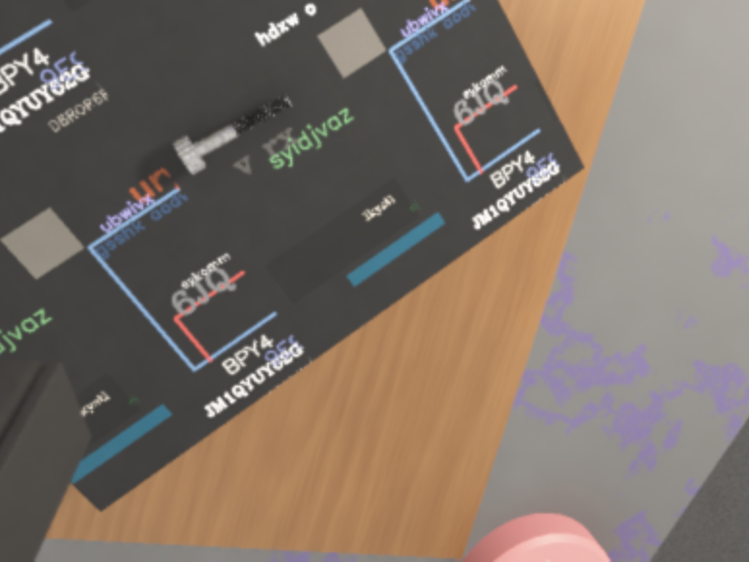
(1) So how far away from us is the box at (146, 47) in this picture (mm)? Format: JSON
Solution: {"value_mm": 249}
(2) So how far away from us is the bolt in this picture (mm)? Format: JSON
Solution: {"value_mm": 256}
(3) So how far away from us is the spot at (157, 531) in this picture (mm)? Format: JSON
Solution: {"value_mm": 350}
